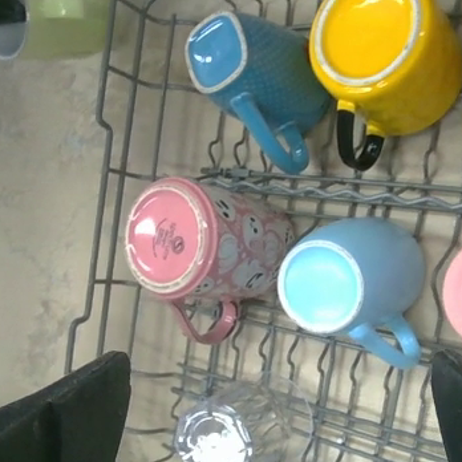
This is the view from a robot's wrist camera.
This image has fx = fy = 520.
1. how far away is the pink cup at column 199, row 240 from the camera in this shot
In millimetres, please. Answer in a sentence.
The pink cup at column 199, row 240 is at a depth of 349 millimetres.
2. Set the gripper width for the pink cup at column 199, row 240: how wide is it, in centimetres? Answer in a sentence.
From the image, the width of the pink cup at column 199, row 240 is estimated at 12.2 centimetres.
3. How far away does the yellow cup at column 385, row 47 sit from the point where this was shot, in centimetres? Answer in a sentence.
Seen from the camera, the yellow cup at column 385, row 47 lies at a depth of 31.5 centimetres.
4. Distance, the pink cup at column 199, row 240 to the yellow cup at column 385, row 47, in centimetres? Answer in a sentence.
The pink cup at column 199, row 240 and the yellow cup at column 385, row 47 are 16.8 centimetres apart.
